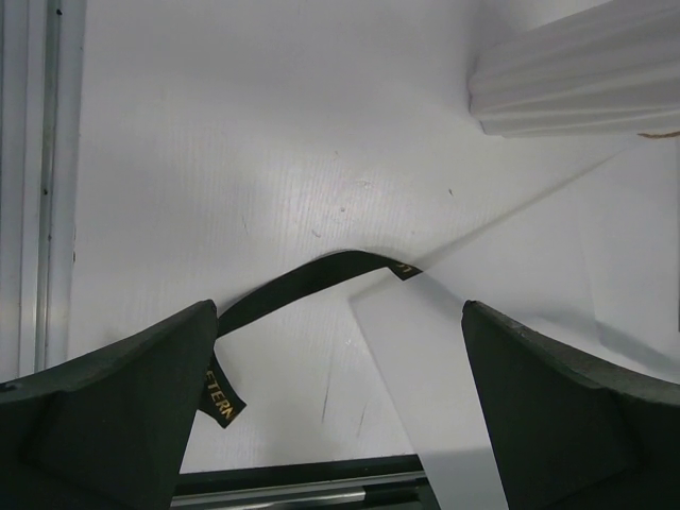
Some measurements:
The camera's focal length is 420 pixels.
pixel (568,111) camera depth (cm): 27
pixel (639,417) z distance from camera (cm): 6
pixel (440,35) distance from viewpoint (cm): 33
Distance (pixel (145,485), pixel (568,111)) (cm): 30
distance between pixel (440,35) and pixel (404,492) (cm): 44
3D distance between pixel (79,140) and pixel (639,417) (cm): 32
pixel (404,492)/pixel (524,41) farther from lens: pixel (404,492)
